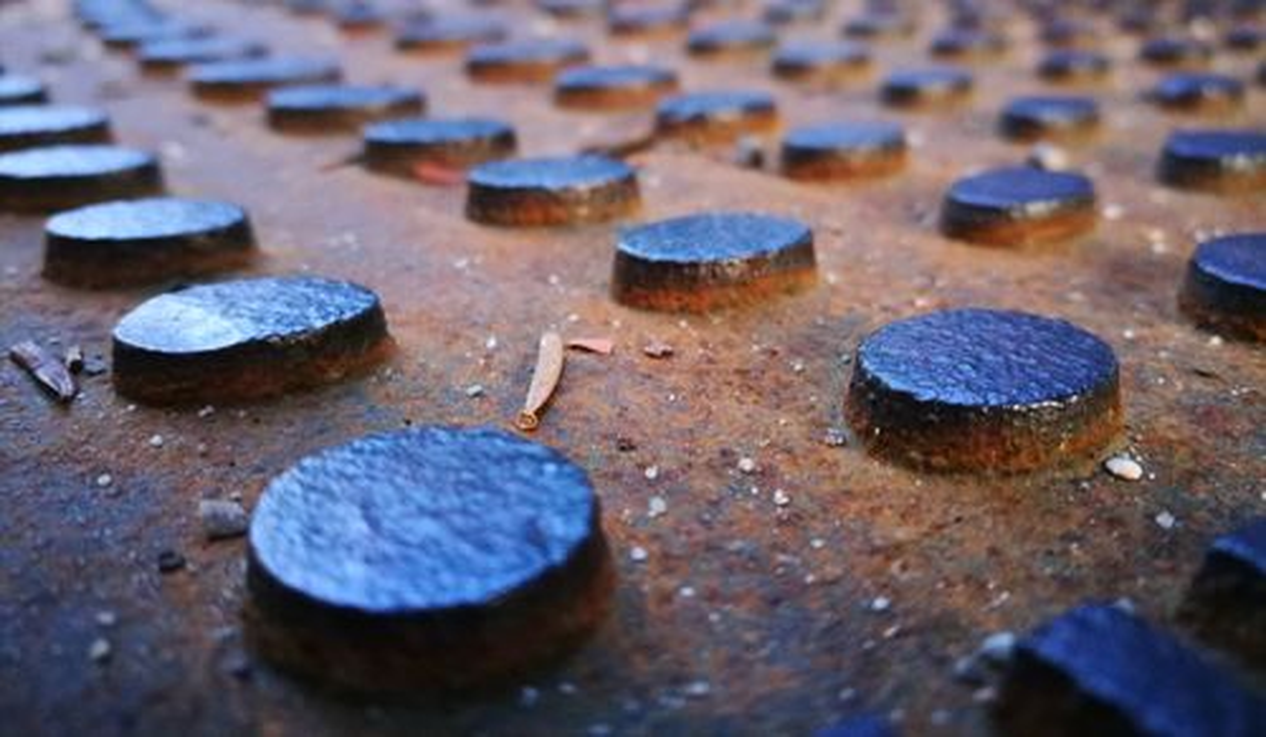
Which has the larger depth value, the round rivet head at (426, 560) or the wood splinter at (543, 381)?
The wood splinter.
If I drew a straight line from the round rivet head at (426, 560) to the wood splinter at (543, 381), how long would it be? Roughly is fine.
4 cm.
i wonder if the round rivet head at (426, 560) is wider than 1.1 cm
Yes.
